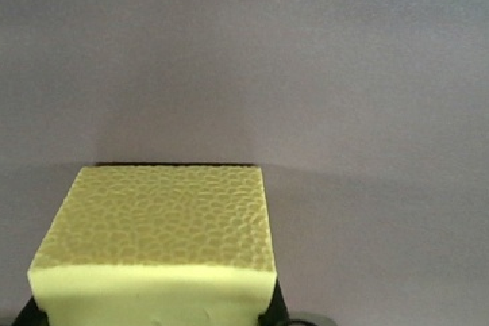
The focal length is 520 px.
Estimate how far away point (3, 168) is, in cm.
18.5
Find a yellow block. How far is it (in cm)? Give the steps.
Position in the image: (153, 275)
Edge pixels: (33, 291), (272, 291)
Size in pixels = 272 - 33 = 239 px
Physical size ≈ 5.6 cm
Depth = focal length · physical size / size in pixels = 520 · 5.6 / 239 = 12.2 cm
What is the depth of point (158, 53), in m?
0.171
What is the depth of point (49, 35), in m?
0.171
